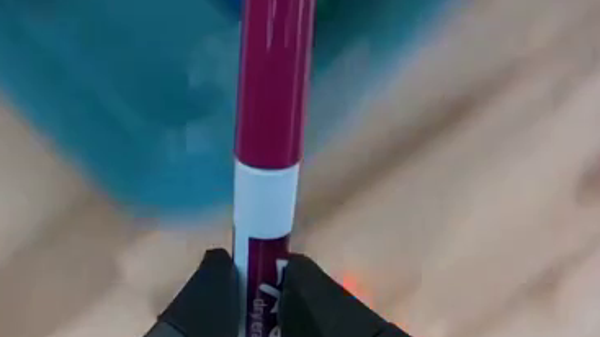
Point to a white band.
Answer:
[265,200]

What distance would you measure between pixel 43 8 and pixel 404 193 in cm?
18.8

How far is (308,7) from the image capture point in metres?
0.082

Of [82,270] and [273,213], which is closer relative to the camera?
[273,213]

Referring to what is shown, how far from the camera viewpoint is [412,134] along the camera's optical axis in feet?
0.883

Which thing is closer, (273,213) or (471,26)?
(273,213)

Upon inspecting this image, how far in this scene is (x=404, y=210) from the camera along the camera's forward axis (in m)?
0.272

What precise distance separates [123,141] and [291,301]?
0.555 feet

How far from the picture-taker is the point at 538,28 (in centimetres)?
28.0

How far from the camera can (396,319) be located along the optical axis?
0.910 ft

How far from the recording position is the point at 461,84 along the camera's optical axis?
27.3 cm

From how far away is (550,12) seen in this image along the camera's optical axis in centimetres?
28.1

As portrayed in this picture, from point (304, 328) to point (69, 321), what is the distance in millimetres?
197

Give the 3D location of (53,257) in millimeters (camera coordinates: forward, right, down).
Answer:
(228, -114, 41)

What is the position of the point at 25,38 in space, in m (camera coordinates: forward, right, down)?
(0.214, -0.118, -0.056)

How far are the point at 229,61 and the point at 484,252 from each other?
16.2 cm

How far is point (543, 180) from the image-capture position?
29.1 centimetres
